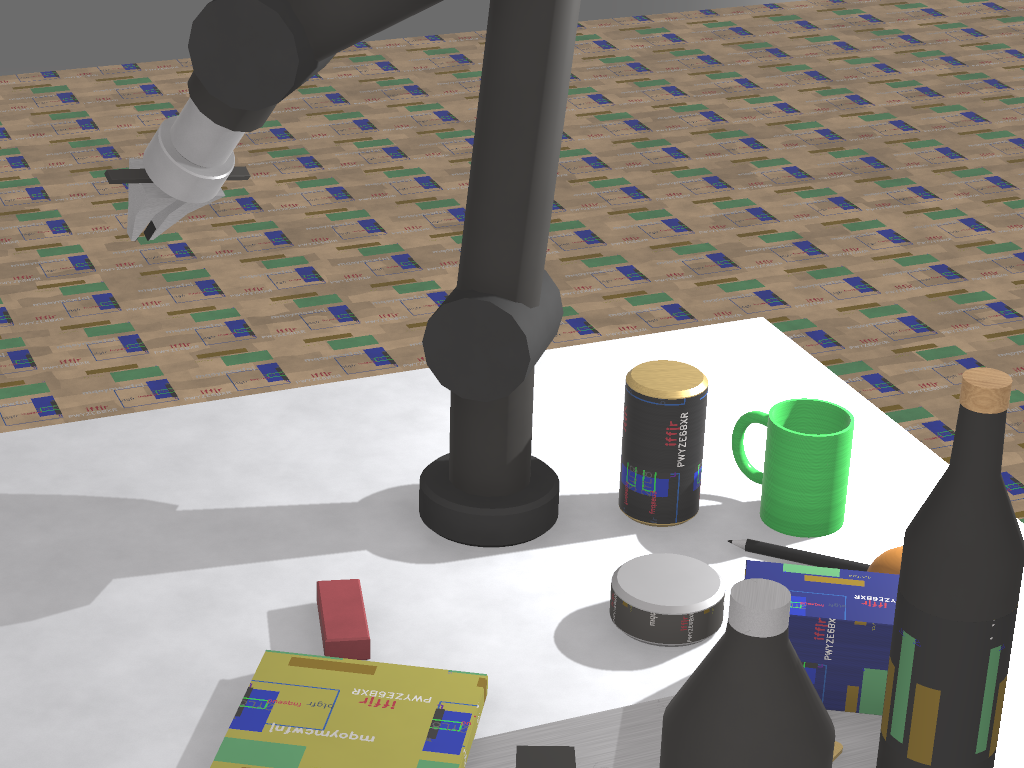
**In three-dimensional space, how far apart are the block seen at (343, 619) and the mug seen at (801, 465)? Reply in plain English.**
The segment joining the block seen at (343, 619) and the mug seen at (801, 465) has a length of 0.39 metres.

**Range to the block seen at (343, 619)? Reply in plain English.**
From the lens, the block seen at (343, 619) is about 1.61 metres away.

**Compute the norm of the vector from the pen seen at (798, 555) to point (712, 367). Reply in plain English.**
The pen seen at (798, 555) and point (712, 367) sit about 0.36 metres from each other.

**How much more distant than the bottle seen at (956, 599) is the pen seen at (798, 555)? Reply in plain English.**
The extra depth of the pen seen at (798, 555) over the bottle seen at (956, 599) is 0.36 metres.

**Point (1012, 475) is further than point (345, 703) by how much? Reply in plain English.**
With point (345, 703) set to zero depth, point (1012, 475) sits at 2.34 metres.

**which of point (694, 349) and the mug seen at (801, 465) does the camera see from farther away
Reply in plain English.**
Between point (694, 349) and the mug seen at (801, 465), the one lying at greater depth is point (694, 349).

